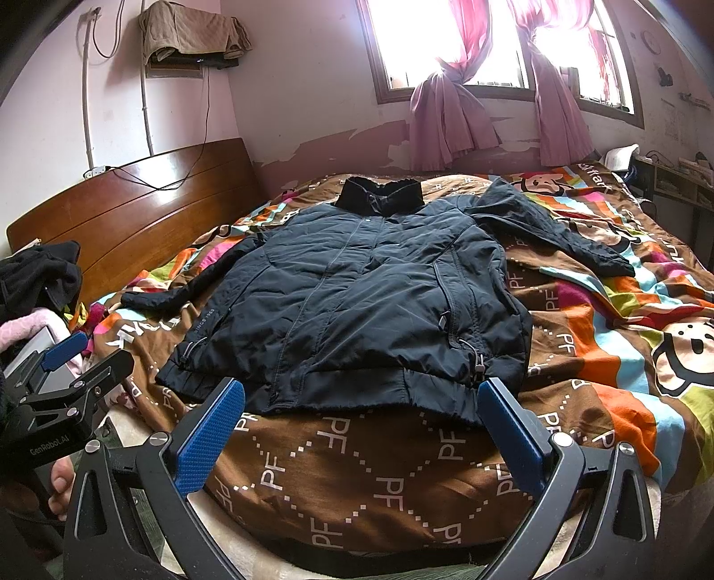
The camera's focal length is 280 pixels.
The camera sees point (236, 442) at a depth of 0.226 m.
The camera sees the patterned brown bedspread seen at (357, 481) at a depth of 0.190 m.
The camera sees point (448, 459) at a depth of 0.196 m.
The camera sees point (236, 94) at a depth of 1.333 m.
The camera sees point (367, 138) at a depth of 1.385 m.
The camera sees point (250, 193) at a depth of 1.527 m.
